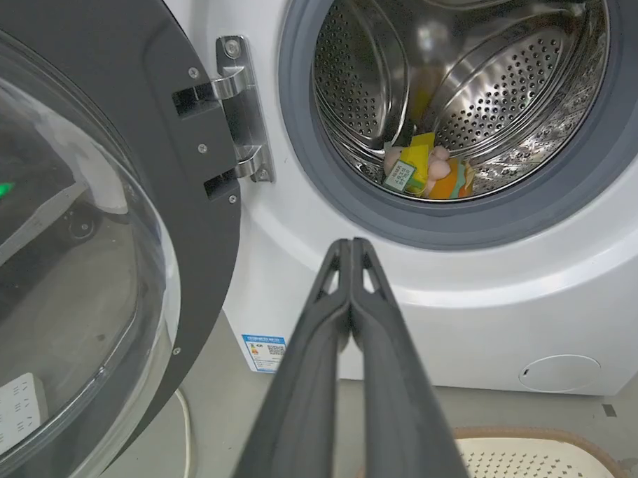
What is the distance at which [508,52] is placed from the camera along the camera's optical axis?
568 mm

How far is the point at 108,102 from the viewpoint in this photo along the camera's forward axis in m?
0.231

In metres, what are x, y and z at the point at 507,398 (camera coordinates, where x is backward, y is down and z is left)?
(-0.544, 0.269, -0.314)

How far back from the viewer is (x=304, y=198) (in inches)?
15.41

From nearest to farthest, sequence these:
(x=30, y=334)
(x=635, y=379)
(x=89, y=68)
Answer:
1. (x=89, y=68)
2. (x=30, y=334)
3. (x=635, y=379)

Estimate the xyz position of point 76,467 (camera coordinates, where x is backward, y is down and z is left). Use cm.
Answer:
(-23.5, 14.8, 15.7)

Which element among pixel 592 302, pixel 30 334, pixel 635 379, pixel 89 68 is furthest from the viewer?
pixel 635 379

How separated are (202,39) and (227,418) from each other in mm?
567

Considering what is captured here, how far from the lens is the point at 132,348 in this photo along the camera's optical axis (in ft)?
0.949

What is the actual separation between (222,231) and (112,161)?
11.2 cm

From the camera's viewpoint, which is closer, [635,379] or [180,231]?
[180,231]

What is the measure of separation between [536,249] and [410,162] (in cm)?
25.7

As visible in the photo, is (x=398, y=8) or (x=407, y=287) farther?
(x=398, y=8)

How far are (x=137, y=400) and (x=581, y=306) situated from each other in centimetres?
46.0

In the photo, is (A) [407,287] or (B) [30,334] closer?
(B) [30,334]

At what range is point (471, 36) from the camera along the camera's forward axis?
0.566 metres

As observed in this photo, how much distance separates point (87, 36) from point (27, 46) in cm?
3.1

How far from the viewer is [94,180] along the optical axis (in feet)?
0.815

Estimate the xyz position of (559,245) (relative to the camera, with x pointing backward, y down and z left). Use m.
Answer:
(-0.358, 0.009, -0.272)

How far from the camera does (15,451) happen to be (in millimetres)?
273

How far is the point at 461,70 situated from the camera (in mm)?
604

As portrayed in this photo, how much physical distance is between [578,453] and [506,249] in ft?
0.816

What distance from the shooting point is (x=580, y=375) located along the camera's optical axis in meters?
0.470
